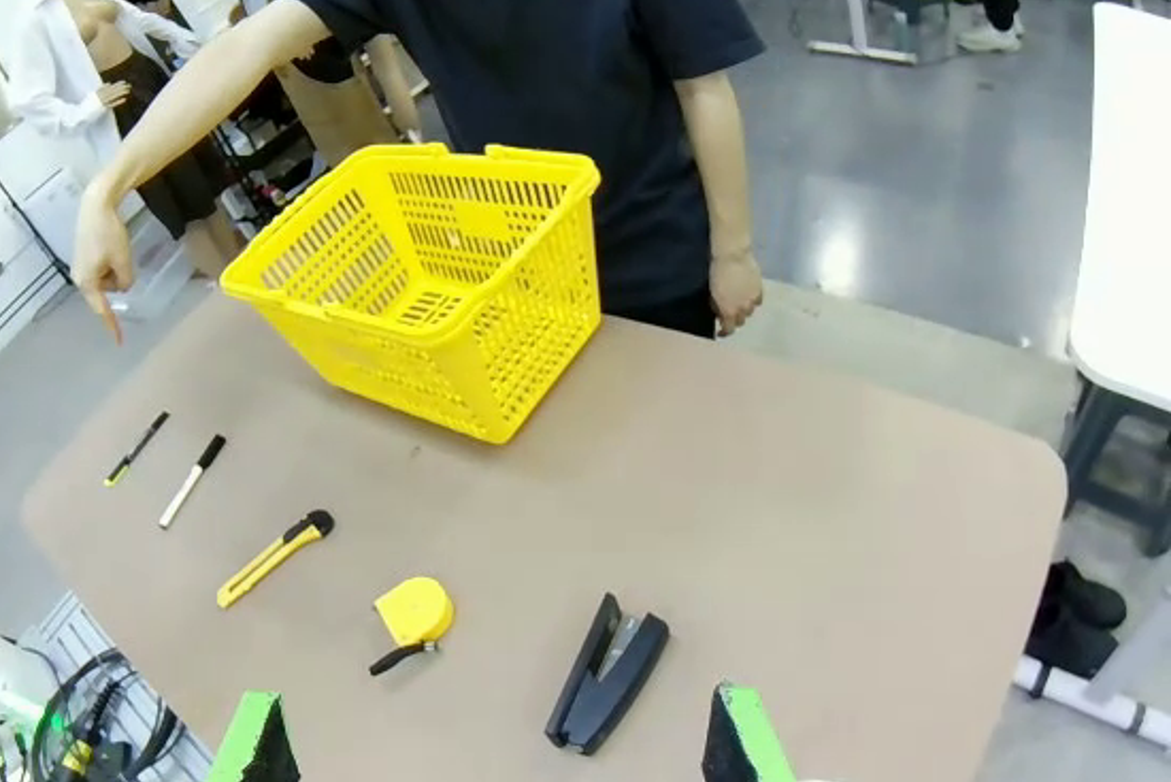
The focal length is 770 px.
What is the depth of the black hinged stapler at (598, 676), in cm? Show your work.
True span ≈ 4.8 cm
Edge pixels: (575, 665), (634, 694)
Apparent span = √((634 - 575)² + (694 - 665)²) = 66 px
Depth = focal length × true span / apparent span = 770 × 4.8 / 66 = 56.0 cm
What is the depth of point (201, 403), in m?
0.988
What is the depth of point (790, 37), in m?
3.047
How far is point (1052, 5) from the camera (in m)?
2.679
